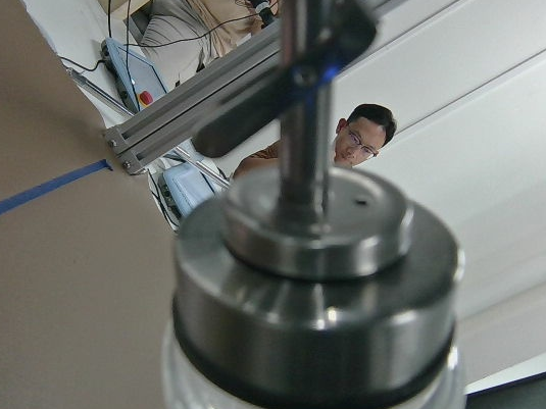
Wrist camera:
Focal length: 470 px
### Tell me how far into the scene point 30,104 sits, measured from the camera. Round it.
0.50 m

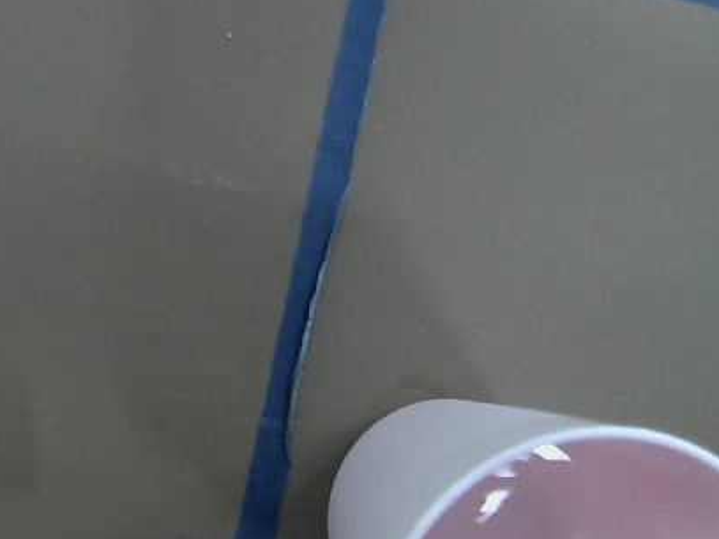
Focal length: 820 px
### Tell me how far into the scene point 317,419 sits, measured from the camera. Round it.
0.21 m

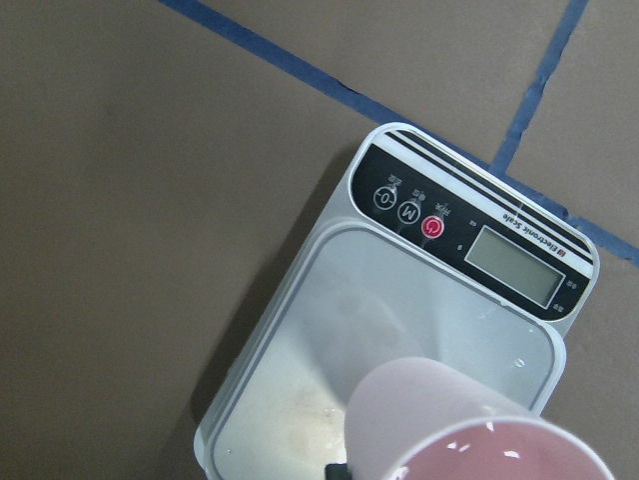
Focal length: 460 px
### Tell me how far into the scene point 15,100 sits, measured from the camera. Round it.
0.23 m

